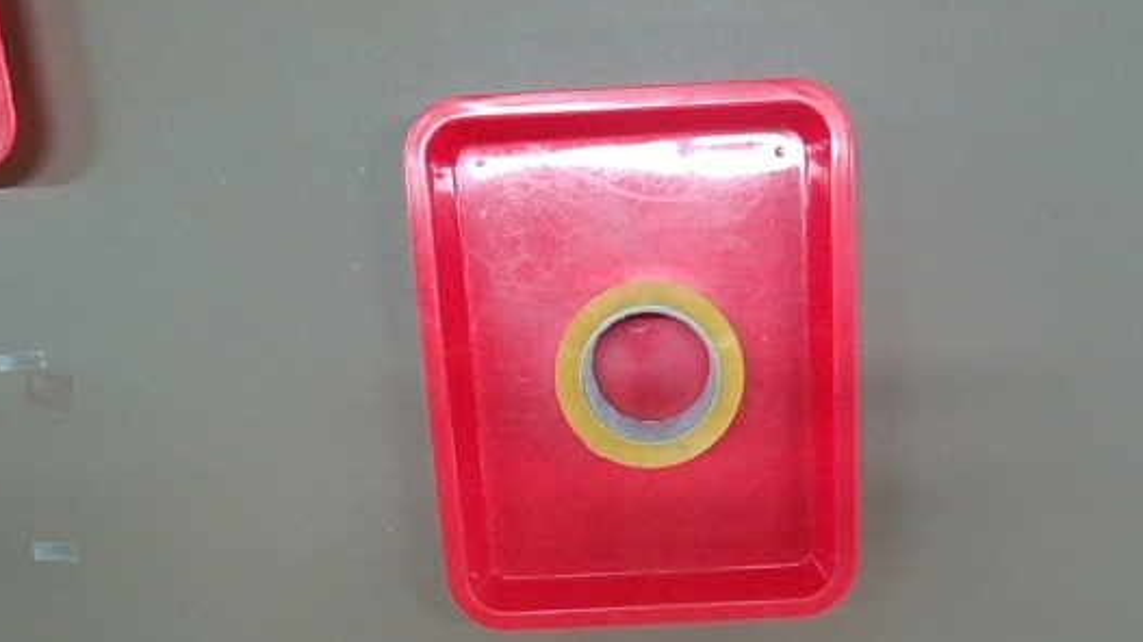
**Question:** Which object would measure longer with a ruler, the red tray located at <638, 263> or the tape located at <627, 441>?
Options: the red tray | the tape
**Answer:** the red tray

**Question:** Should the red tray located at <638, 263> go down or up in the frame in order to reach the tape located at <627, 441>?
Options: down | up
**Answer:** down

